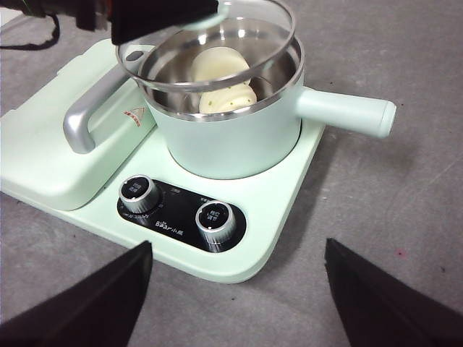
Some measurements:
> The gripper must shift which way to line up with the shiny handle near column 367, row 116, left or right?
right
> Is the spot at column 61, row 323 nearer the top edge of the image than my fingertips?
no
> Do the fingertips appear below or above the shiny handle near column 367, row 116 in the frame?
below
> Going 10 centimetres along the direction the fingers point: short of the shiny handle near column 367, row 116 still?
yes
